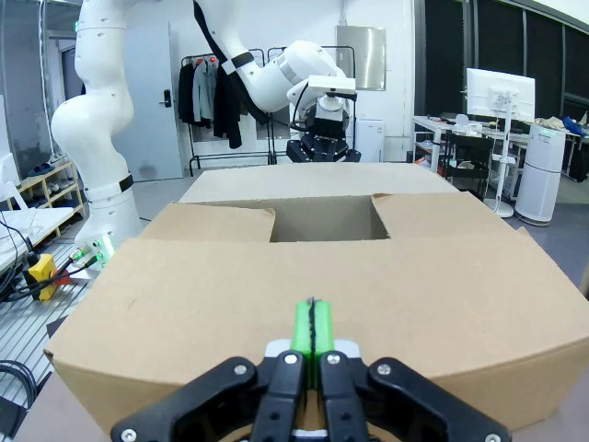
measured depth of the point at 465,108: 387 centimetres.
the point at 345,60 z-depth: 351 centimetres.
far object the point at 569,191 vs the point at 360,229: The point at 569,191.
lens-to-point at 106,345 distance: 15 centimetres.
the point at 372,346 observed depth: 15 centimetres.
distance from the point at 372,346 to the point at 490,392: 8 centimetres.
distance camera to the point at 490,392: 14 centimetres.
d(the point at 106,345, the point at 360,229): 30 centimetres.
